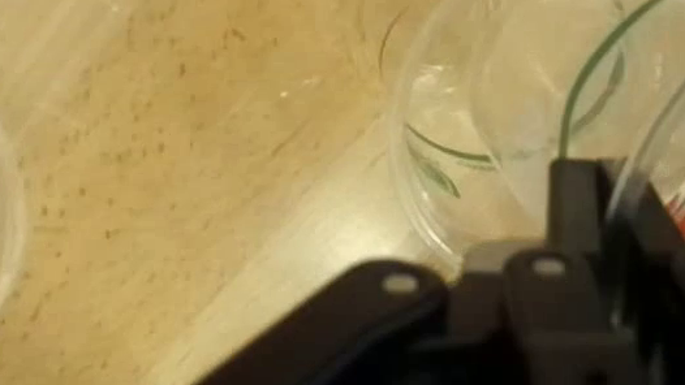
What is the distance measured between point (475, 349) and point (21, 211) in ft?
0.76

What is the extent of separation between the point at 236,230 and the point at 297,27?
0.254 ft

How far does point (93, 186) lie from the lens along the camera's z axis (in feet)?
1.08

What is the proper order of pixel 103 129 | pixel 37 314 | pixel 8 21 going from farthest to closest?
pixel 37 314, pixel 103 129, pixel 8 21

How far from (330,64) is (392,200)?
0.06 metres

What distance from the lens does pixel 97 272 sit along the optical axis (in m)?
0.34

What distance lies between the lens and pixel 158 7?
0.31 m

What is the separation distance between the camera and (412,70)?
0.33 m

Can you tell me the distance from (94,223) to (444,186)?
125mm

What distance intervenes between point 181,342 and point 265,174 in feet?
0.24

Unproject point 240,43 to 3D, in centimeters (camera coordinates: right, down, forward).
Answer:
(-3.3, -4.9, 31.7)

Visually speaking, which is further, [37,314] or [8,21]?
[37,314]

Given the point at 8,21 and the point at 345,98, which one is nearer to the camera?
the point at 8,21

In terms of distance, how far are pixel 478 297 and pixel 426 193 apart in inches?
8.87

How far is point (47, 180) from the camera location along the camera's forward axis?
32.4cm

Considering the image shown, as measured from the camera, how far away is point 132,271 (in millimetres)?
345

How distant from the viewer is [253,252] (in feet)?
1.15

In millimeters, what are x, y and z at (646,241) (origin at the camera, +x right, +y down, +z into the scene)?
(47, 8, 143)

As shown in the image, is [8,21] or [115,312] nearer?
[8,21]

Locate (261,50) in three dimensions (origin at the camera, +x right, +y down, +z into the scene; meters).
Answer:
(-0.026, -0.047, 0.319)

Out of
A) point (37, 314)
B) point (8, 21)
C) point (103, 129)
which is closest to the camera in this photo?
point (8, 21)

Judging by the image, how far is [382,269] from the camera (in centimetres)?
13.1

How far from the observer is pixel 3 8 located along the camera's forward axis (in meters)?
0.30
